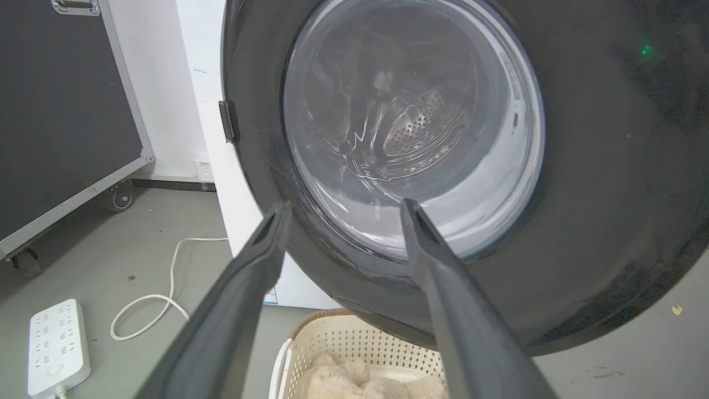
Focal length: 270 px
distance from camera to the perforated drum at column 415, row 127: 44.1 cm
farther from camera (the spot at column 253, row 87 vs the spot at column 56, row 143): The spot at column 56, row 143
the spot at column 74, row 128 distance from the perforated drum at column 415, row 127: 102.2 cm
relative depth the spot at column 446, row 201 wrt the spot at column 469, row 83: 7.3 cm
the spot at column 74, row 128 depth value: 79.1 cm
closer to viewer the spot at column 243, row 167 vs the spot at column 205, row 165: The spot at column 243, row 167
point-to-point distance the spot at column 446, row 201–the spot at column 469, row 83: 19.2 cm
